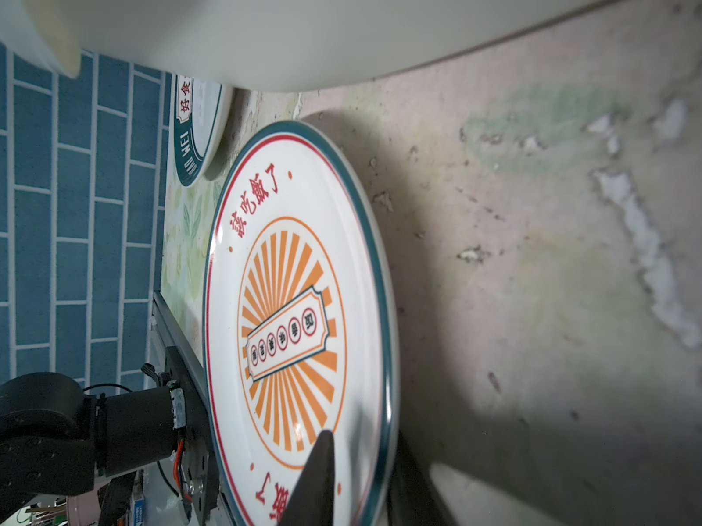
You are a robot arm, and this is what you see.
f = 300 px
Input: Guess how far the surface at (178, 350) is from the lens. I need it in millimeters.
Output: 352 mm.
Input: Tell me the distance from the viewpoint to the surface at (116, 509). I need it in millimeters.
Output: 586 mm.
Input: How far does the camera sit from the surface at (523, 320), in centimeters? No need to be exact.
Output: 7 cm.
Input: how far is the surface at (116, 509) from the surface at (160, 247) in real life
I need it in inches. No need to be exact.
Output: 20 in.
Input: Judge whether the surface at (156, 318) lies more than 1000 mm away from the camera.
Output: No.
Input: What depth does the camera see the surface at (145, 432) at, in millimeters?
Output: 254 mm.
